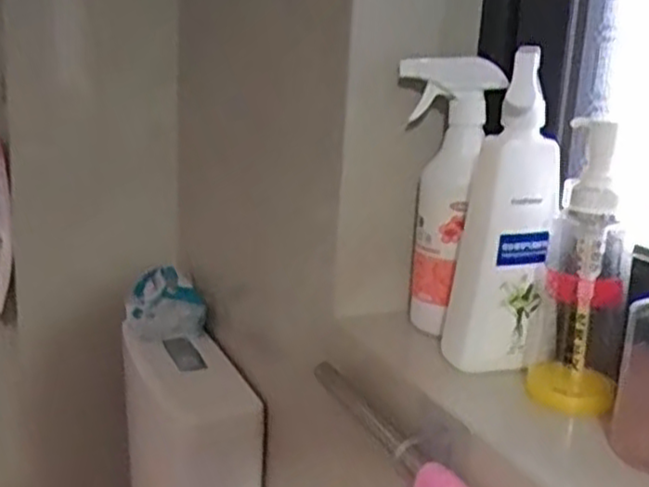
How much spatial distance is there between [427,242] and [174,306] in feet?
1.661

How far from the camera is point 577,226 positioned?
519mm

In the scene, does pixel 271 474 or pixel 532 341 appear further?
pixel 271 474

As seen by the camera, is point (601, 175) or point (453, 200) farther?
point (453, 200)

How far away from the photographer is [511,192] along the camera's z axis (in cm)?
55.4

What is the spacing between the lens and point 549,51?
0.609m

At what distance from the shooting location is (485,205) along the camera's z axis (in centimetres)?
56.2

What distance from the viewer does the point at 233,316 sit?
3.408 feet

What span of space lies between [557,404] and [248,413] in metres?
0.424

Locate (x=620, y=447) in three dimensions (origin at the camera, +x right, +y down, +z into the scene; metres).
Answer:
(0.188, 0.130, 0.481)

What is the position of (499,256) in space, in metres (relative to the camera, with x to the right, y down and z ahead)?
(0.131, 0.010, 0.564)

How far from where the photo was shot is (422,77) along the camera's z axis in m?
0.639

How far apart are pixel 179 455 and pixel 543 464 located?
0.500m

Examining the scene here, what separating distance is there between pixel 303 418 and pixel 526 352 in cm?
37.0

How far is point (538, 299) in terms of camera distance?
578 millimetres

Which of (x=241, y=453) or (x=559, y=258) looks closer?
(x=559, y=258)

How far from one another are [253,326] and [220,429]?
0.673 feet

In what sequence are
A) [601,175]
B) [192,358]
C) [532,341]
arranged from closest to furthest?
[601,175], [532,341], [192,358]

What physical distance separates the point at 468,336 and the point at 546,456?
10.9 centimetres

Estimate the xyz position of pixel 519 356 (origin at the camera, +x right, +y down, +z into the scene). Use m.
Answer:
(0.152, 0.088, 0.587)

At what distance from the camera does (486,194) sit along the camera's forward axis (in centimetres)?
56.5

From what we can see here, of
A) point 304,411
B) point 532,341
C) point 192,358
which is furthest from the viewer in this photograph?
point 192,358

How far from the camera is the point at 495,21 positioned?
0.662m
